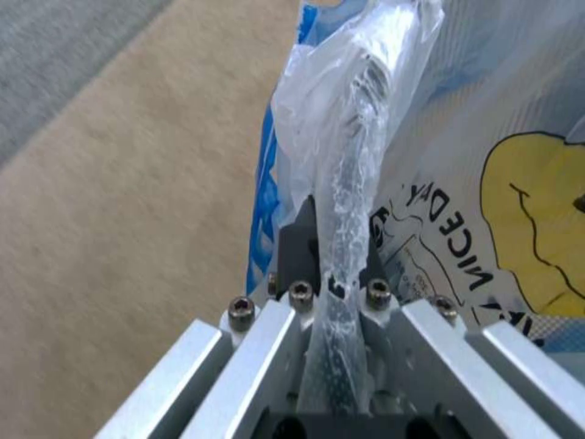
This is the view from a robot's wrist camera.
Prompt: need distance the surface at column 287, row 283 to the surface at column 24, row 99
Response: approx. 546 mm

Prompt: Quick sanity check: the surface at column 15, row 83 more than 900 mm out from the camera? True or false?
Response: false

Prompt: The surface at column 141, row 364 and the surface at column 27, row 290: distance?
Response: approx. 157 mm

Prompt: What is the distance between the camera and the surface at column 287, row 283?
Response: approx. 110 mm

